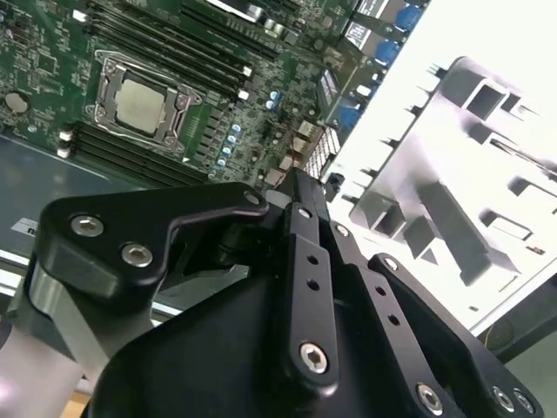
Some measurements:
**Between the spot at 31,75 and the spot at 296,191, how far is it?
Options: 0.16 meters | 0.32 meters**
0.32 meters

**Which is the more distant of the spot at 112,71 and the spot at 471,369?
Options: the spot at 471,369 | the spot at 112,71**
the spot at 112,71

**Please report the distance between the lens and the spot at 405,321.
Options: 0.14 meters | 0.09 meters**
0.09 meters

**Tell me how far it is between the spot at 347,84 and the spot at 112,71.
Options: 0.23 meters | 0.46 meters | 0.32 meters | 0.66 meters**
0.23 meters

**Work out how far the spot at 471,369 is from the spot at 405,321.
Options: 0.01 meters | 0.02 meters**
0.02 meters

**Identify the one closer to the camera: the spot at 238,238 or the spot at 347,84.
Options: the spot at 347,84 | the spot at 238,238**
the spot at 238,238

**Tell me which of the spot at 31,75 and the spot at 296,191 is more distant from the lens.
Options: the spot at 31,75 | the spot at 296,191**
the spot at 31,75

